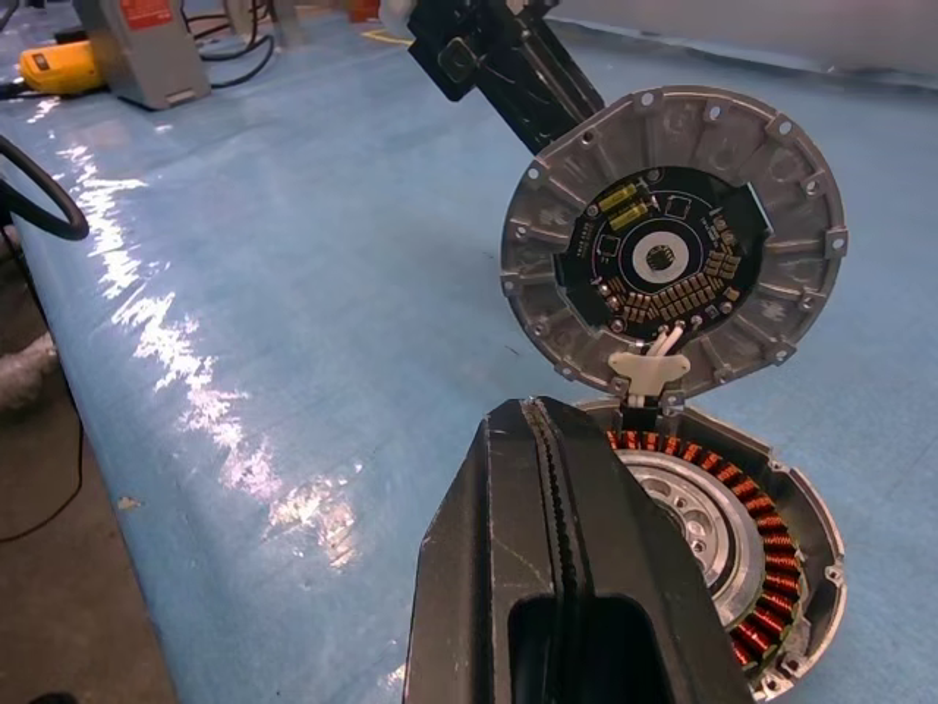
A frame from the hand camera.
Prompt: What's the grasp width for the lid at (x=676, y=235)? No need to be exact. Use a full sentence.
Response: The lid at (x=676, y=235) has a width of 93 millimetres.

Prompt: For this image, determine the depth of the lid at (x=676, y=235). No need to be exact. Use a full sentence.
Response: The range from the camera to the lid at (x=676, y=235) is 170 millimetres.

